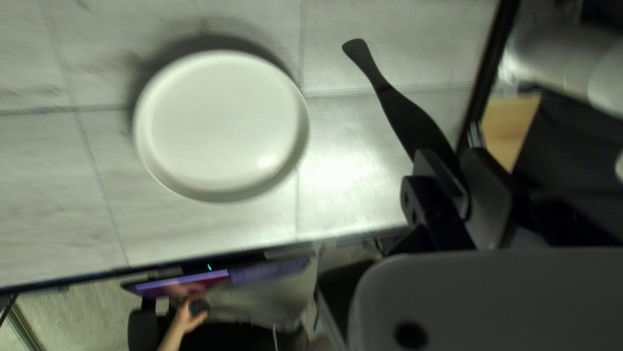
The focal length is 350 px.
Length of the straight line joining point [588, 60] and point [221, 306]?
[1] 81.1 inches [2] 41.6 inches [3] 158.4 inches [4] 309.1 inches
2
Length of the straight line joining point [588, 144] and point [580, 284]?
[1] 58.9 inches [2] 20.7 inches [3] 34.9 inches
3
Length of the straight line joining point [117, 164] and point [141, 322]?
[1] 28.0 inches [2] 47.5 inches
1
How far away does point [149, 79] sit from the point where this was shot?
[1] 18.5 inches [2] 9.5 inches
1
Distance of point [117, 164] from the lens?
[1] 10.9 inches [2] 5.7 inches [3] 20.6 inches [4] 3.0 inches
3
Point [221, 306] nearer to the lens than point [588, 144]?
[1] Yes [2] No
2
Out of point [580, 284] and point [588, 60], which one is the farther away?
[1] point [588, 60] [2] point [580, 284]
1
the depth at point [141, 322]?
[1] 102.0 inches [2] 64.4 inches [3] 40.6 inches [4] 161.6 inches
3
